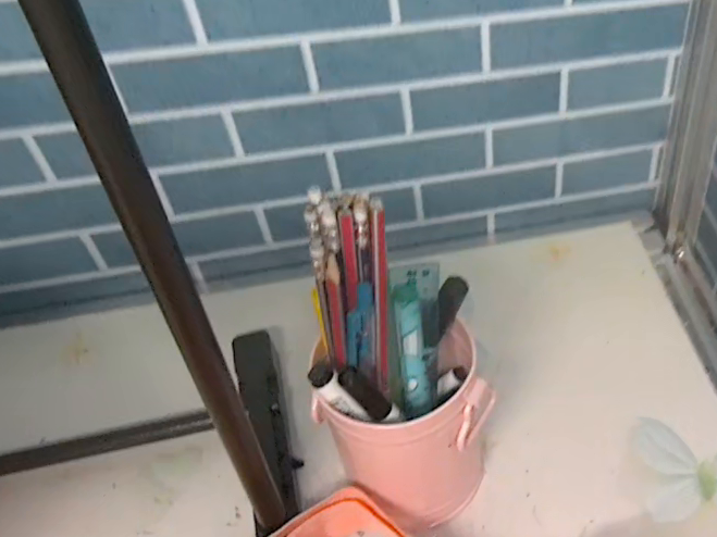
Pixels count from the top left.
Pixel (469,125) is how far from the camera, in centimeters? Reply in plain English. -> 61.5 centimetres.
From where this photo was taken, how far away is pixel (276,66), in centimeters? Reply in plain English. -> Roughly 58.2 centimetres from the viewpoint.
How far does pixel (217,54) lie from the point of view of this shot, in centimeters? Reply in plain English. -> Pixel (217,54) sits about 57.6 centimetres away.
Work out how far pixel (233,230) is from the camera's viewpoint. [centimeters] Reply in plain English. -> Depth: 67.1 centimetres.
distance from pixel (276,66) to pixel (667,281), in centimeters? Reply in plain English. -> approx 35.2 centimetres
Is distance camera to pixel (194,210) smaller than 40 centimetres? Return a boolean. -> false
